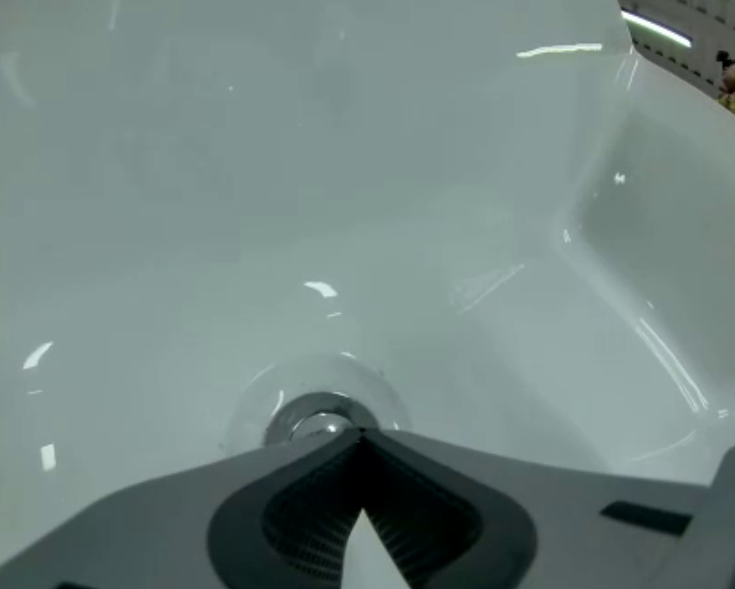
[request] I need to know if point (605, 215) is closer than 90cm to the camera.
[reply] yes
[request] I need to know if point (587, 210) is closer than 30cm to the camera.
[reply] no
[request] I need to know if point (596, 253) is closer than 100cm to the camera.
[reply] yes
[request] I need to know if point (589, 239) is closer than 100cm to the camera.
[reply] yes
